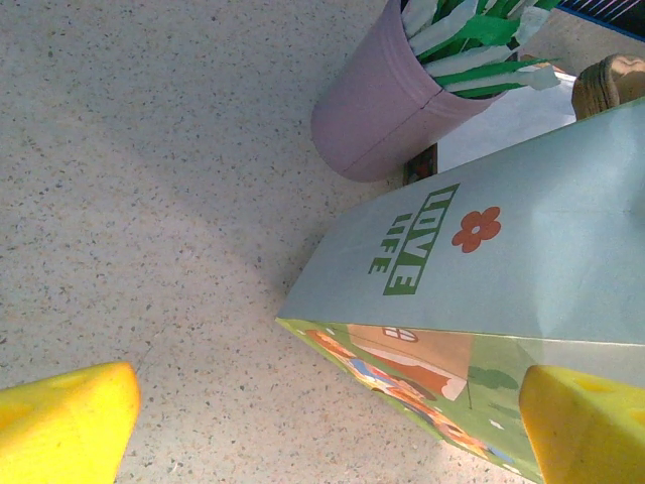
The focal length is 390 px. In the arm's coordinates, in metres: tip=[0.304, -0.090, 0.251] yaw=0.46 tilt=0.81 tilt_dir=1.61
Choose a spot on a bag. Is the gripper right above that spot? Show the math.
Bag: pixel (498, 266)
Spot straight below the gripper: (207, 354)
Offset right in the image ≈ 0.068 m
Offset up in the image ≈ 0.036 m
Image right, in the arm's axes = (cos(yaw), sin(yaw)) = (cos(0.46), sin(0.46)) = (0.896, 0.444)
Image up, in the arm's axes = (-sin(yaw), cos(yaw)) = (-0.444, 0.896)
Move = offset right * image right + offset up * image up = 0.068 * (0.896, 0.444) + 0.036 * (-0.444, 0.896) = (0.045, 0.062) m
New position = tip + move = (0.304, -0.090) + (0.045, 0.062) = (0.349, -0.028) m
Length of the move = sqrt(0.045^2 + 0.062^2) = 0.077 m
Lined up (within 0.02 m)? 0.077 >= 0.02, so no
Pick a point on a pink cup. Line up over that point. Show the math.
Pink cup: pixel (384, 111)
Spot straight below the gripper: (207, 354)
Offset right in the image ≈ 0.100 m
Offset up in the image ≈ 0.175 m
Image right, in the arm's axes = (cos(yaw), sin(yaw)) = (cos(0.46), sin(0.46)) = (0.896, 0.444)
Image up, in the arm's axes = (-sin(yaw), cos(yaw)) = (-0.444, 0.896)
Move = offset right * image right + offset up * image up = 0.100 * (0.896, 0.444) + 0.175 * (-0.444, 0.896) = (0.012, 0.201) m
New position = tip + move = (0.304, -0.090) + (0.012, 0.201) = (0.316, 0.111) m
Length of the move = sqrt(0.012^2 + 0.201^2) = 0.201 m
Already lined up (within 0.02 m)? 0.201 >= 0.02, so no
